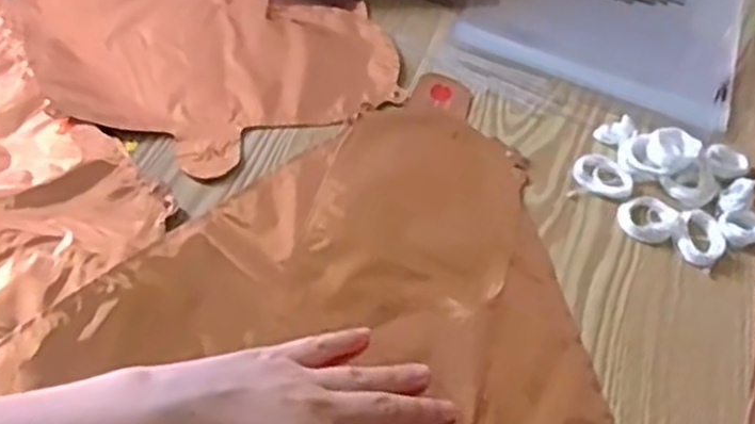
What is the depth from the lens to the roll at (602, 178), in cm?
52.5
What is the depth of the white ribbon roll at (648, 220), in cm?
50.6
